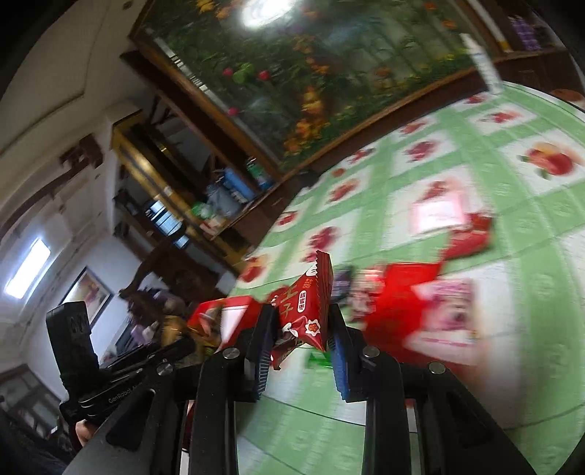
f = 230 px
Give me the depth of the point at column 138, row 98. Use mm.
1895
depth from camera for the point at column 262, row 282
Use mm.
449
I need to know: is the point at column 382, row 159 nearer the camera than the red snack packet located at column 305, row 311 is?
nope
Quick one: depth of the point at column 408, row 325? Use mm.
152
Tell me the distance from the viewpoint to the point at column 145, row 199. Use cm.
349.8
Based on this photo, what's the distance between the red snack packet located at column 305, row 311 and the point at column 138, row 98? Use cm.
347.7
